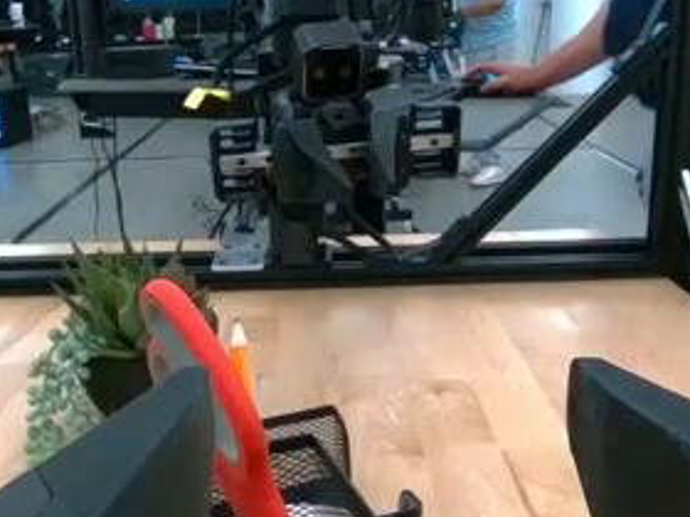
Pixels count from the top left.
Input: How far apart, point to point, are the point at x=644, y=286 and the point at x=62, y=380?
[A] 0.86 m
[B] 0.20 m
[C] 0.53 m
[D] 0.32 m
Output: [C]
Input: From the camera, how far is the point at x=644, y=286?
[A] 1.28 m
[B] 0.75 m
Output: [B]
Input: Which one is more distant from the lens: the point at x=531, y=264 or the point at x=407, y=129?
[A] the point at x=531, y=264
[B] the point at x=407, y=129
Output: [A]
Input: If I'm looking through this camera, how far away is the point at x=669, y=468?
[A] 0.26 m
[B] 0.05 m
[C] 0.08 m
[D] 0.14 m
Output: [C]
